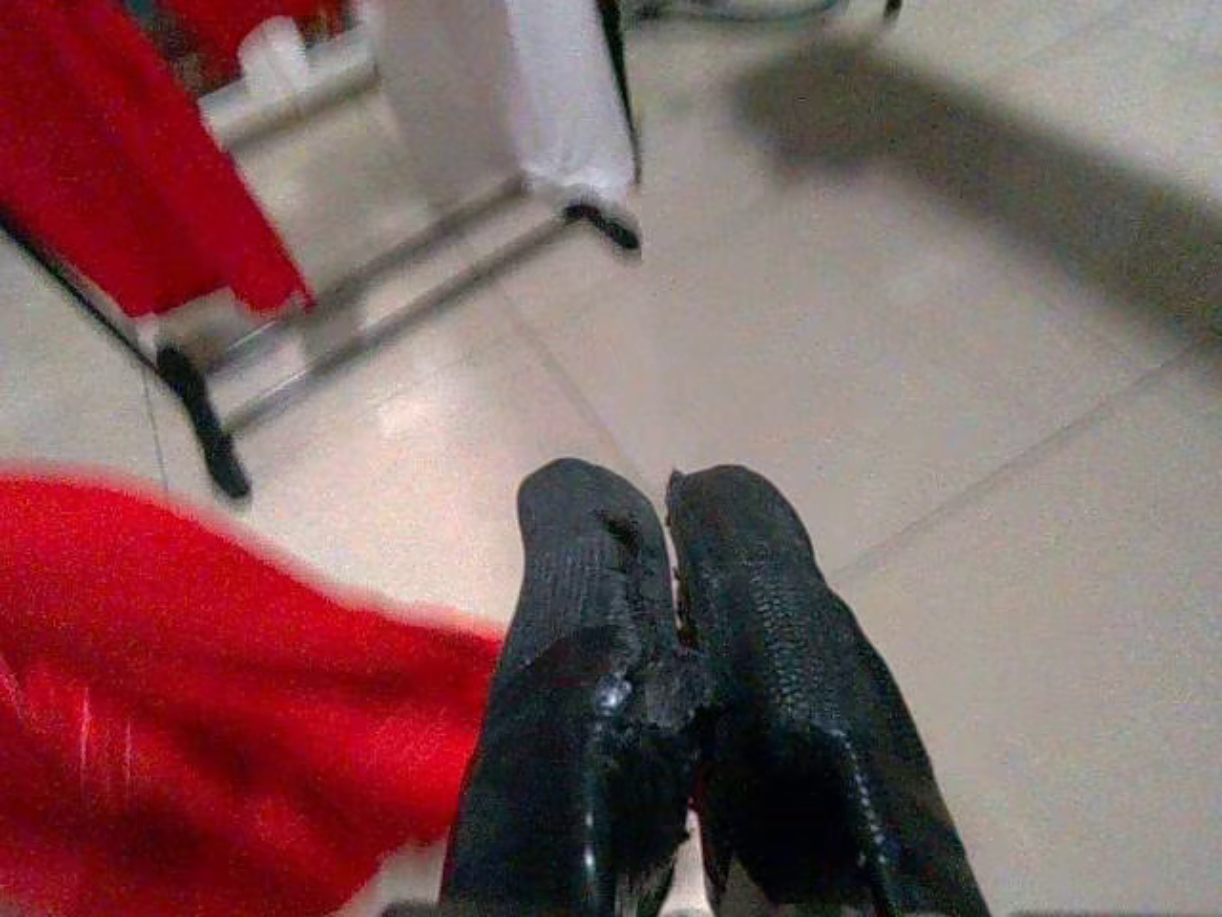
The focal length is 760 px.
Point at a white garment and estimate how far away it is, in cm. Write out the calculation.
Pixel: (503, 90)
Edges: (392, 102), (621, 102)
Apparent span = 621 - 392 = 229 px
True span ~ 30.9 cm
Depth = focal length * true span / apparent span = 760 * 30.9 / 229 = 102.6 cm
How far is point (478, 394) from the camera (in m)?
1.013
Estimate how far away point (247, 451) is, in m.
1.050
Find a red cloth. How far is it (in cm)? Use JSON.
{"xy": [117, 176], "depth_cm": 84.3}
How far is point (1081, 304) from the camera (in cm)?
89.6
